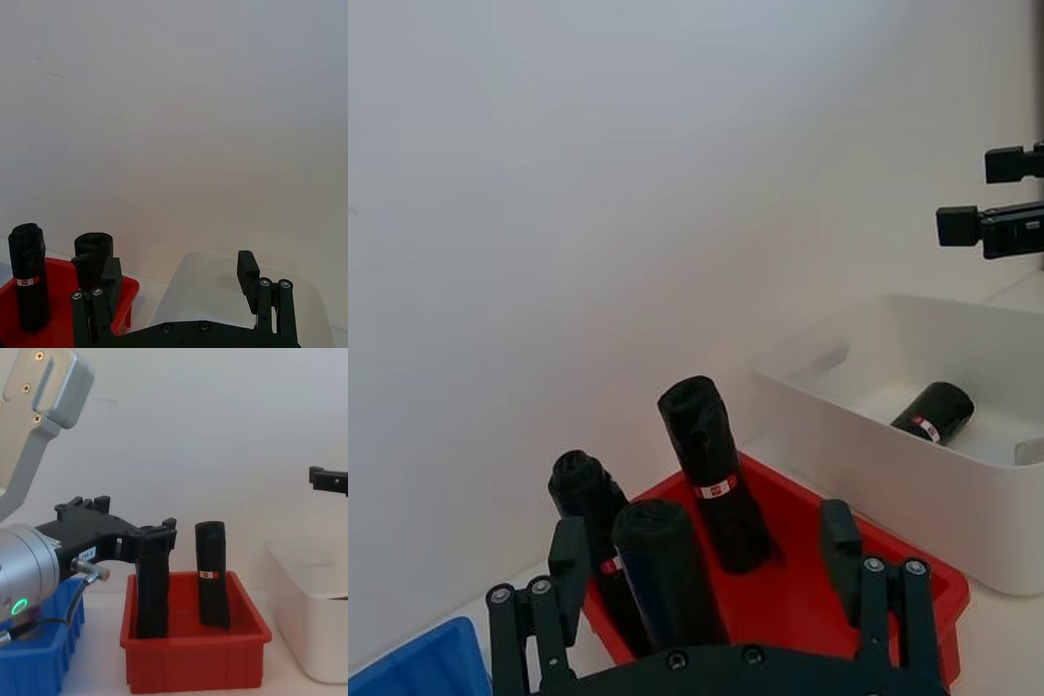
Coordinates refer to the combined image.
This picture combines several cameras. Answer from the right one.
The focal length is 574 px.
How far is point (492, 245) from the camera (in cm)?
46.7
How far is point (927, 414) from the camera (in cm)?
51.1
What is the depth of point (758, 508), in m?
0.447
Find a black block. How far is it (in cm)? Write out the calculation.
Location: (664, 571)
Opposite edges: (631, 587), (704, 564)
Size in the image = √((704 - 631)² + (587 - 564)²) = 77 px
True size ≈ 3.8 cm
Depth = focal length × true size / size in the image = 574 × 3.8 / 77 = 28.3 cm
